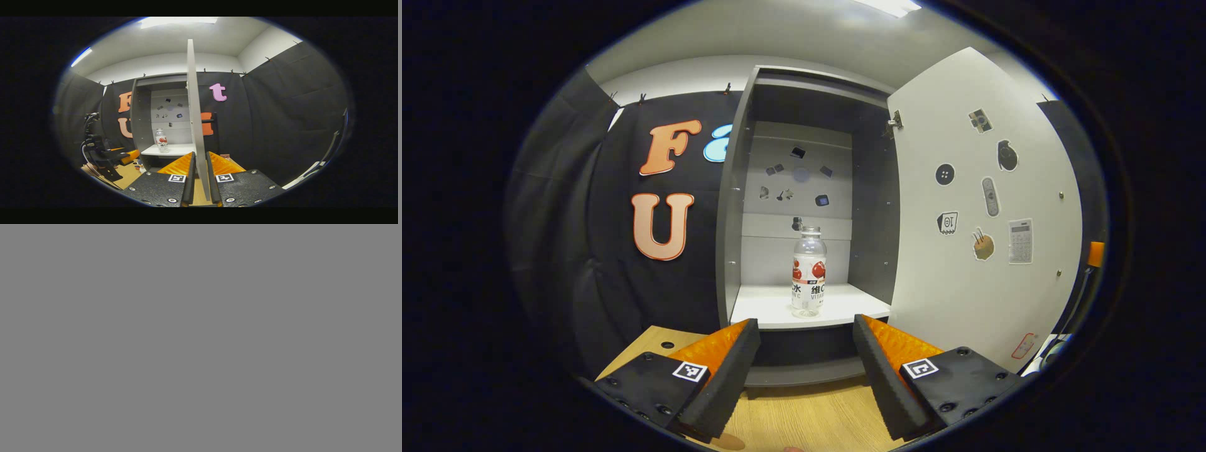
[request] Is the bottle near (x=162, y=140) further back in the scene than the spot at pixel (x=230, y=101)? Yes or no?
[reply] No.
[request] Who's farther from the camera here, the spot at pixel (x=184, y=84) or the spot at pixel (x=239, y=139)?
[reply] spot at pixel (x=239, y=139)
[request] How far into the scene is the spot at pixel (x=185, y=126), counting from the camera (centimeters)? Leave out the unit.
[reply] 93.2
[request] Farther one, the spot at pixel (x=185, y=119) or the spot at pixel (x=181, y=61)?
[reply] spot at pixel (x=181, y=61)
[request] If I'm looking through this camera, how far away is the spot at pixel (x=165, y=104) (centimeters)? Leave out the unit.
[reply] 92.4
[request] What's the 3D distance the spot at pixel (x=239, y=139) to the bottle near (x=162, y=140) (centimeters)? Leave out the unit.
[reply] 93.8
[request] Give the 3D distance separating the spot at pixel (x=185, y=119) and the spot at pixel (x=181, y=61). Use centimeters. Leave out the unit.
[reply] 131.7
